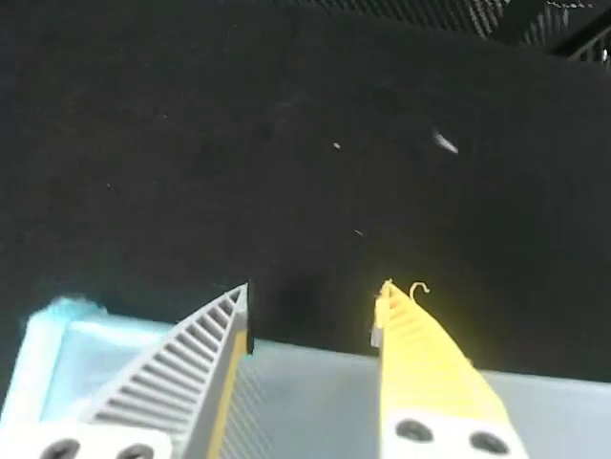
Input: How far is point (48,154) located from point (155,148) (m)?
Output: 0.042
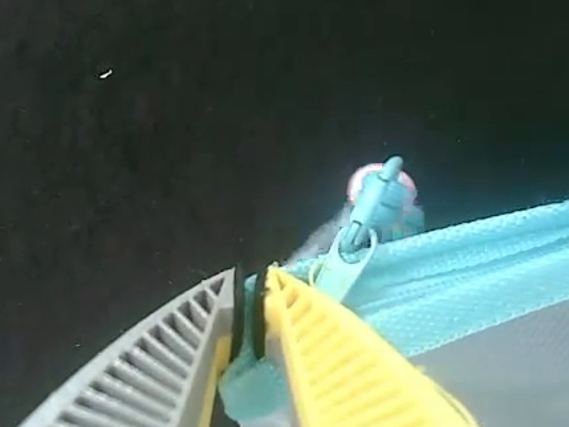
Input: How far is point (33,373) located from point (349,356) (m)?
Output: 0.245
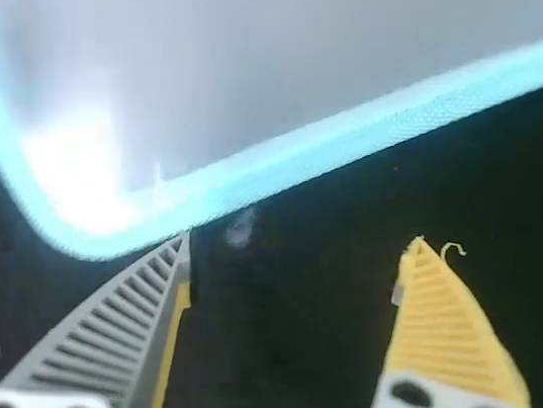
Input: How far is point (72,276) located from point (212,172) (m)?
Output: 0.066
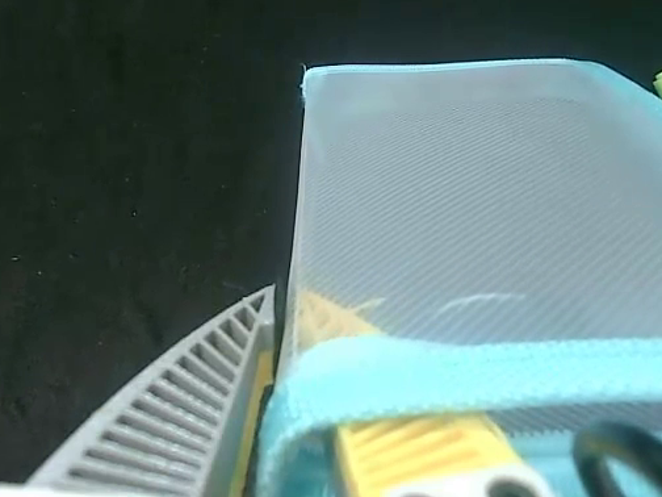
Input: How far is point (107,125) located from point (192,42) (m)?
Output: 0.056
